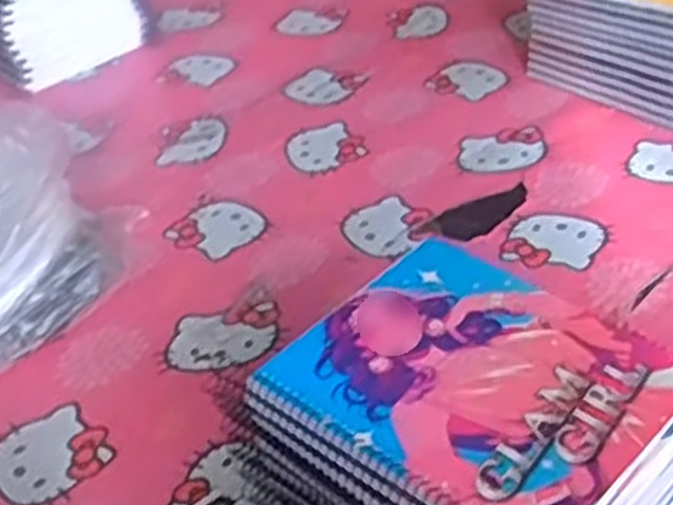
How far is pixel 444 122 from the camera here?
0.986 m

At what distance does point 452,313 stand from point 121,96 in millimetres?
687

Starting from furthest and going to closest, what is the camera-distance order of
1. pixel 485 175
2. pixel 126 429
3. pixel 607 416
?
pixel 485 175 > pixel 126 429 > pixel 607 416

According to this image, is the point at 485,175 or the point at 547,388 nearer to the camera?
the point at 547,388

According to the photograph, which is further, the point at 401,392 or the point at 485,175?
the point at 485,175

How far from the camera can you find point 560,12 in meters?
0.962

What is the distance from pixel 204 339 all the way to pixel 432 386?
0.298m

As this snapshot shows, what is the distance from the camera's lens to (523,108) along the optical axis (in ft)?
3.216

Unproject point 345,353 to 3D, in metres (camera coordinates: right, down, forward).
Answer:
(0.006, 0.056, 0.554)

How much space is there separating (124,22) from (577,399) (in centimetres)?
86.7

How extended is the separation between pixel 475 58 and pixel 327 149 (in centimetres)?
23.3

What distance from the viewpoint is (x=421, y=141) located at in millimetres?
962

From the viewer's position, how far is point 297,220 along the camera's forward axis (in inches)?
34.82

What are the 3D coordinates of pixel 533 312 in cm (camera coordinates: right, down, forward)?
(11.1, 3.4, 55.0)

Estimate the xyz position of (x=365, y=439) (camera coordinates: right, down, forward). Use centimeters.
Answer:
(1.5, 9.3, 50.1)

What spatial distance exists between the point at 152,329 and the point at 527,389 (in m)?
0.378

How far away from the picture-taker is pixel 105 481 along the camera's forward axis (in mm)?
685

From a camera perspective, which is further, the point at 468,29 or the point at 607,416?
the point at 468,29

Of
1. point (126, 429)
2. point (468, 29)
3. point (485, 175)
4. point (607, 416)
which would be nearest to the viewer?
point (607, 416)

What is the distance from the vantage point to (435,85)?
105.6cm

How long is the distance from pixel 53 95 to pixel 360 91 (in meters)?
0.349

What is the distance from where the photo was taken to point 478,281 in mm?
574

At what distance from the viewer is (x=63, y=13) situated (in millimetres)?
1150
